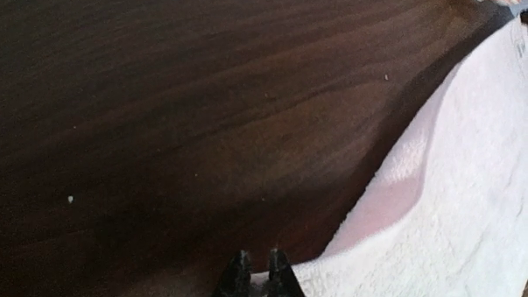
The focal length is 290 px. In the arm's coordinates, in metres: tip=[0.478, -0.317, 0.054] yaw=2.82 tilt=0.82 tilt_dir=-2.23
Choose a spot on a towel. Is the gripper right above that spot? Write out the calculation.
Towel: pixel (433, 238)
Going straight down, the gripper lands at: (228, 249)
Error right in the picture ≈ 0.147 m
Error up in the picture ≈ -0.008 m (measured in the arm's xy plane; from this camera angle, the point appears above the landing spot)
Picture right, in the arm's axes = (cos(yaw), sin(yaw)) = (cos(2.82), sin(2.82)) = (-0.949, 0.316)
Picture up, in the arm's axes = (-sin(yaw), cos(yaw)) = (-0.316, -0.949)
Move = error right × picture right + error up × picture up = 0.147 × (-0.949, 0.316) + (-0.008) × (-0.316, -0.949) = (-0.137, 0.054) m
Goal = tip + move = (0.478, -0.317) + (-0.137, 0.054) = (0.341, -0.263) m
Length of the move = √((-0.137)² + 0.054²) = 0.147 m
Lined up (within 0.02 m)? 0.147 ≥ 0.02, so no
